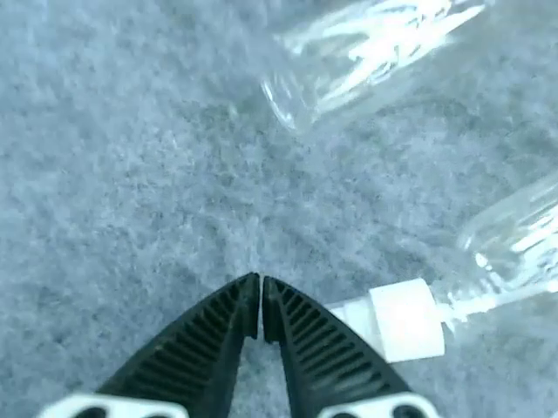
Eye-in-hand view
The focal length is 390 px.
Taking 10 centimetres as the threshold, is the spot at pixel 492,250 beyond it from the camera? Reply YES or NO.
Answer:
YES.
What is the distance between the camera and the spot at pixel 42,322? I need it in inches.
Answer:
Close to 5.0 inches.
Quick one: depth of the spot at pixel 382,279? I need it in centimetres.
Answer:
I'd say 13.4 centimetres.
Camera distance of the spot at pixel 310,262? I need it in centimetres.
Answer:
13.5 centimetres from the camera.
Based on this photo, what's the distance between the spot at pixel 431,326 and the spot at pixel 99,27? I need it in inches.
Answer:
~6.5 inches
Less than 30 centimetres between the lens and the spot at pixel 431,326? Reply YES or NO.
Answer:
YES.
